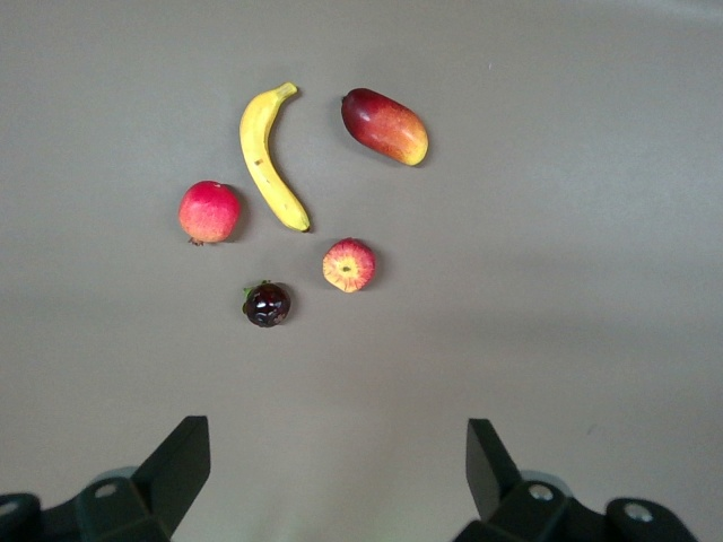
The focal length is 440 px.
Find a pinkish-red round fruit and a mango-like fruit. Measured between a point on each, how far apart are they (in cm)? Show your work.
Pinkish-red round fruit: pixel (209, 209), depth ≈ 54.2 cm
Mango-like fruit: pixel (377, 121), depth ≈ 52.6 cm
Difference across the image ≈ 23.2 cm
Depth difference = 54.2 - 52.6 = 1.6 cm
Straight-line distance = √(difference across the image² + depth difference²) = √(23.2² + 1.6²) = 23.3 cm
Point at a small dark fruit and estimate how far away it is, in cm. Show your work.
Location: (267, 305)
Edge pixels: (244, 304), (289, 304)
Apparent span = 289 - 244 = 45 px
Physical span ≈ 5.9 cm
Distance = focal length · physical span / apparent span = 440 · 5.9 / 45 = 57.7 cm
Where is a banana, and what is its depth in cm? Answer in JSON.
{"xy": [262, 110], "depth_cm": 55.4}
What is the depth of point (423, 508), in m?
0.669
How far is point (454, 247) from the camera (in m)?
0.600
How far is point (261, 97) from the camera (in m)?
0.555
